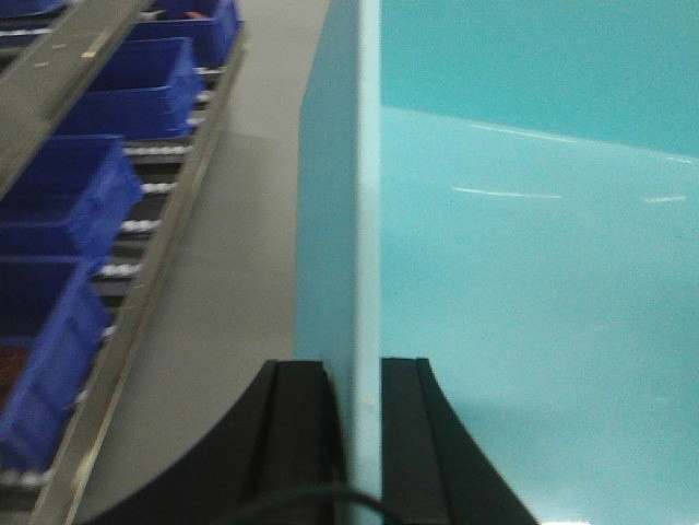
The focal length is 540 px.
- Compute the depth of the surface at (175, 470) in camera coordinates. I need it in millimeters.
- about 76 millimeters
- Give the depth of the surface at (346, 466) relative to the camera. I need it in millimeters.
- about 89 millimeters
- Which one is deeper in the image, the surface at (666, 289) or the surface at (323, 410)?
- the surface at (666, 289)
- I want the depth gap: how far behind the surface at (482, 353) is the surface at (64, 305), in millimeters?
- about 674 millimeters
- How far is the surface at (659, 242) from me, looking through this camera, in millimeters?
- about 240 millimeters
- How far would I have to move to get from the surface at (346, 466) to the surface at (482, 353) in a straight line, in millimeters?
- about 150 millimeters
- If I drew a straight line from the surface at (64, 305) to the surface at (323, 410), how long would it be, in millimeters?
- about 923 millimeters
